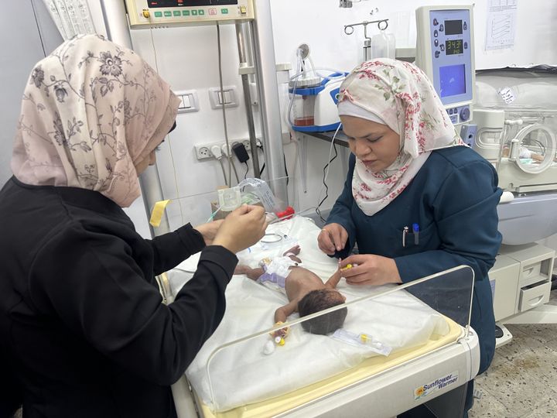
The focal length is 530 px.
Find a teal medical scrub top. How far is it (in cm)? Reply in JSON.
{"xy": [441, 225], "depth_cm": 156.1}
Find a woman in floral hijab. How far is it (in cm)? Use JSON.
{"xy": [411, 189], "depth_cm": 162.6}
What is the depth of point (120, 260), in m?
1.07
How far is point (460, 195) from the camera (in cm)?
151.0
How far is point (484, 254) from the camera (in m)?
1.52
